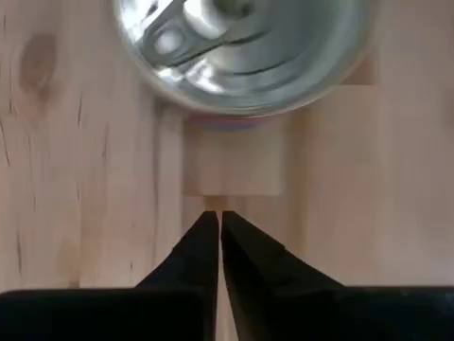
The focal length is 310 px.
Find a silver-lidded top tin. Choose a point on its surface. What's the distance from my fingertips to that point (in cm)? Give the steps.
Where the fingertips would meet: at (223, 222), depth ≈ 10.9 cm
Silver-lidded top tin: at (243, 58), depth ≈ 13.9 cm
Ahead = object depth - fingertip depth = 13.9 - 10.9 = 3.0 cm
Right of the fingertips ≈ 1.2 cm
Down from the fingertips ≈ -6.9 cm
Total distance = √(ahead² + right² + down²) = √(3.0² + 1.2² + (-6.9)²) = 7.6 cm
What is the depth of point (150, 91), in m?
0.14
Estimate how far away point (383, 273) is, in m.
0.14
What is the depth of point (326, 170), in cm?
13.8
